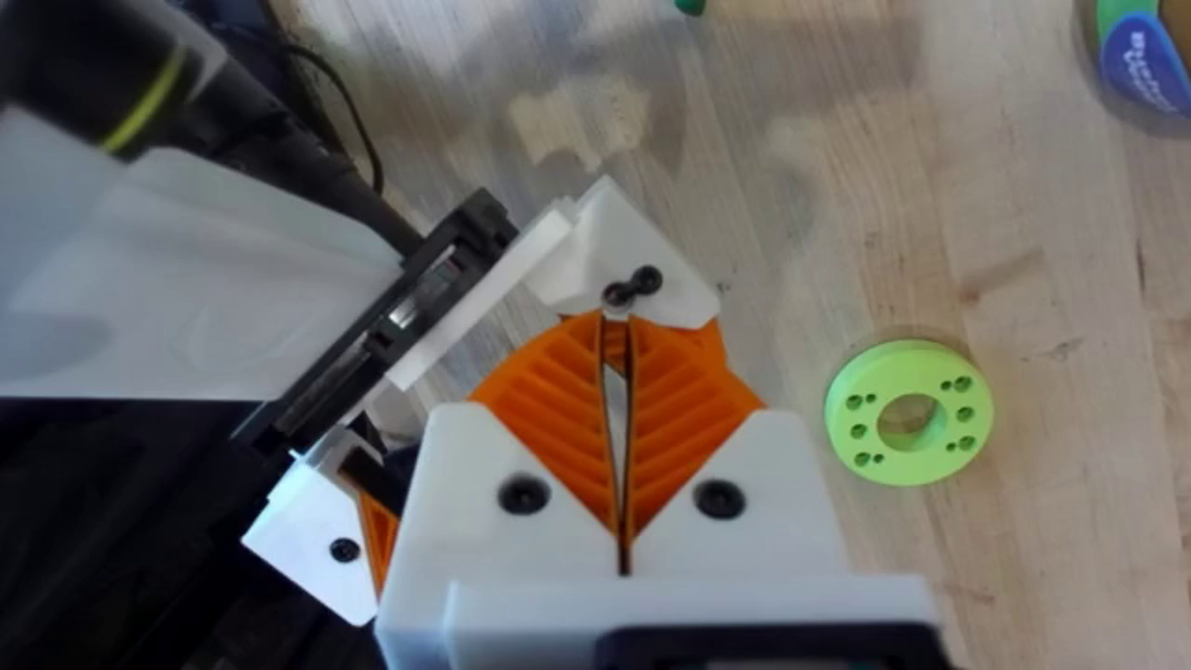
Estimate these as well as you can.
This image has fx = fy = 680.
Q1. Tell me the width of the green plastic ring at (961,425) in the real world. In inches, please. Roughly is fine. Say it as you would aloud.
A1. Four inches

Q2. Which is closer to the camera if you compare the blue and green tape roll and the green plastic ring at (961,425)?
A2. The blue and green tape roll

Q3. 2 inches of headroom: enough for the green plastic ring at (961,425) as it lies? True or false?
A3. True

